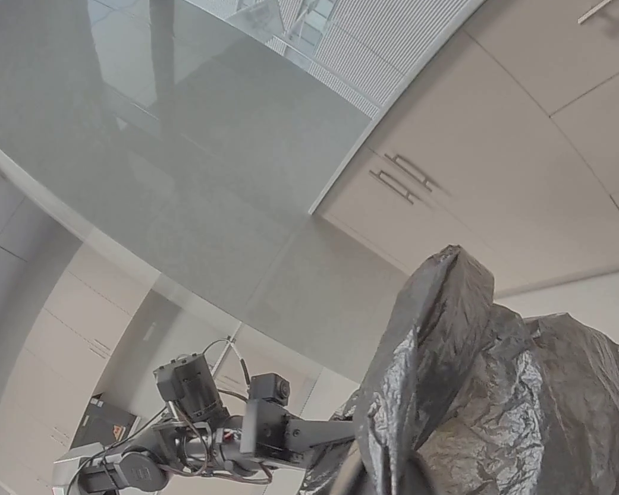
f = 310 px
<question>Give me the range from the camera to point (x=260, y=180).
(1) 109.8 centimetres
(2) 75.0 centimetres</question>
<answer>1</answer>
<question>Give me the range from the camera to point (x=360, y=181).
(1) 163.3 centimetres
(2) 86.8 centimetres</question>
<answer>2</answer>
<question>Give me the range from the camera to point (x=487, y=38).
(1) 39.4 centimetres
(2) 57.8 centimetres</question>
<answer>1</answer>
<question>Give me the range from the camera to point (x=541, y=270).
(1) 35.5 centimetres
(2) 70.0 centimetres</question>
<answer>2</answer>
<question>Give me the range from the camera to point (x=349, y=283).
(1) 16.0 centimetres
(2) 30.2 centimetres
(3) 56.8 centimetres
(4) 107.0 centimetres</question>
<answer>4</answer>
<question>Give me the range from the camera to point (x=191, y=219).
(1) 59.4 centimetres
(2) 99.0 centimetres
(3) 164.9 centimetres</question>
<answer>2</answer>
